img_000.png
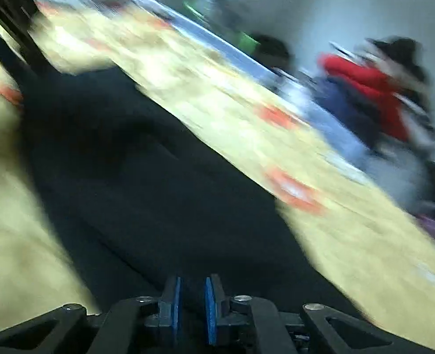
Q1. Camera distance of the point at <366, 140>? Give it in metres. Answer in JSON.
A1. {"value_m": 1.77}

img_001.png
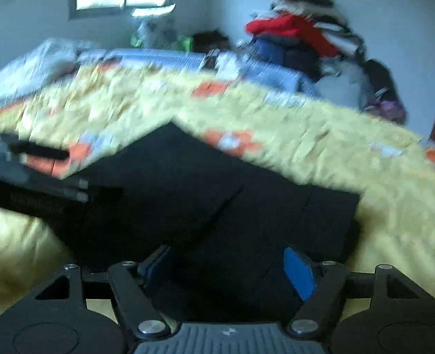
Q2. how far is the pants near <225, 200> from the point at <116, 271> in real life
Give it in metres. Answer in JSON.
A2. {"value_m": 0.14}

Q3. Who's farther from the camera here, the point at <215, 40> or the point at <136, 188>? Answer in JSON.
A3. {"value": "point at <215, 40>"}

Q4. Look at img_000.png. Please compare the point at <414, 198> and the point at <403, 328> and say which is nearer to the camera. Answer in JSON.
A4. {"value": "point at <403, 328>"}

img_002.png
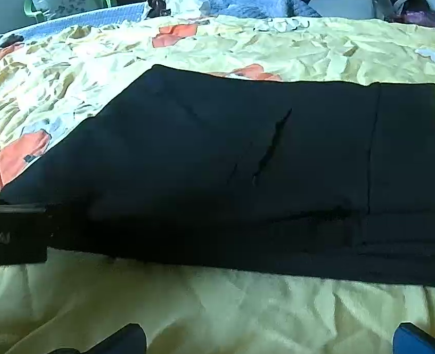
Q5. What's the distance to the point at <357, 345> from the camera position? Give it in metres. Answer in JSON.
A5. {"value_m": 0.14}

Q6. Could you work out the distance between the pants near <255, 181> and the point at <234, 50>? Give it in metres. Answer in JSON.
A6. {"value_m": 0.37}

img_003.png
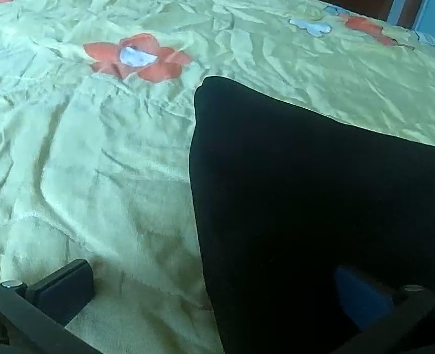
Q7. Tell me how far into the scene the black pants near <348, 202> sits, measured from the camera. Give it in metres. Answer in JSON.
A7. {"value_m": 0.18}

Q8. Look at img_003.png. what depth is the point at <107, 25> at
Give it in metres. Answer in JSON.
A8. {"value_m": 0.36}

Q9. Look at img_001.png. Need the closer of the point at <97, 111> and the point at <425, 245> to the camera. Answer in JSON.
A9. {"value": "point at <425, 245>"}

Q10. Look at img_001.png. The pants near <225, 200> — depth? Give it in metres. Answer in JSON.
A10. {"value_m": 0.22}

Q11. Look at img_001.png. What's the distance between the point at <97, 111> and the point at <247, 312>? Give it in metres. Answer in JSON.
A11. {"value_m": 0.51}

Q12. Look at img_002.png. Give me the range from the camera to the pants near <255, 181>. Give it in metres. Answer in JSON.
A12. {"value_m": 0.20}

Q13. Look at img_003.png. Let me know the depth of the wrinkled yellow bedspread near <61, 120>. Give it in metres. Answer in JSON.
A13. {"value_m": 0.22}

